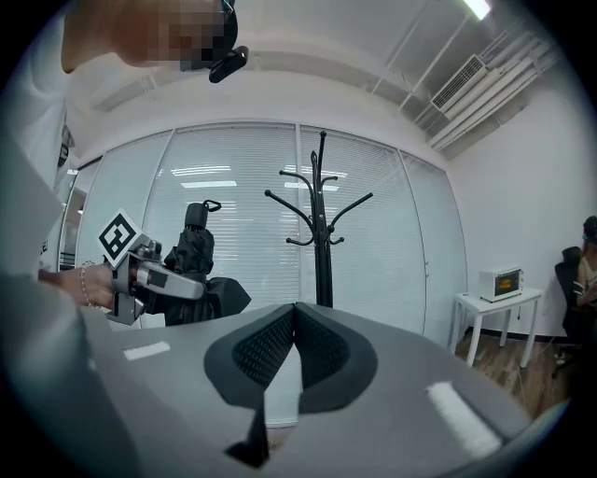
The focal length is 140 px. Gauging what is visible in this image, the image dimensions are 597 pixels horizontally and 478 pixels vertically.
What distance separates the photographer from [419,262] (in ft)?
3.580

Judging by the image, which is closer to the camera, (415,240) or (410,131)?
(415,240)

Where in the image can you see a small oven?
(503, 281)

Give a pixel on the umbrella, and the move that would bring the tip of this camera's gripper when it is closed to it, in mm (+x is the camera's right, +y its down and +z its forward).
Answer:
(191, 257), offset (-168, -20, 89)

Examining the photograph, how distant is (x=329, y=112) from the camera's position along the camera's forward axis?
1.196 m

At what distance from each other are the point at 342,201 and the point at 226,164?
930 mm

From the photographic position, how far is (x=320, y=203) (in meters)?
0.554

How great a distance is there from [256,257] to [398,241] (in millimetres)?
1164

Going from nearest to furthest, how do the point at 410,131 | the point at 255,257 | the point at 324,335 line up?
the point at 324,335, the point at 255,257, the point at 410,131

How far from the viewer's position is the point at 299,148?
1.049m

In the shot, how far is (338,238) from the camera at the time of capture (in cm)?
97.4

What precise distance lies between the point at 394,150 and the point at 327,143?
0.880m

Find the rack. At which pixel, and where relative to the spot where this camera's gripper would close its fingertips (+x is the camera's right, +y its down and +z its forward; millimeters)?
(322,234), offset (97, -60, 430)

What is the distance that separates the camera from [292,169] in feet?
3.310

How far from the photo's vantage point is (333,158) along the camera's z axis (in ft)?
3.627

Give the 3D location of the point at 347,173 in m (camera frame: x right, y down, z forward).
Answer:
(0.411, -0.538, 1.101)

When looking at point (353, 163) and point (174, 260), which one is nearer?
point (174, 260)

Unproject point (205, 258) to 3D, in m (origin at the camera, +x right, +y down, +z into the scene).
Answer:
(-0.162, 0.037, 0.218)

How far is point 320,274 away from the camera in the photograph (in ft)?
1.699

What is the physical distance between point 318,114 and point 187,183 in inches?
53.61
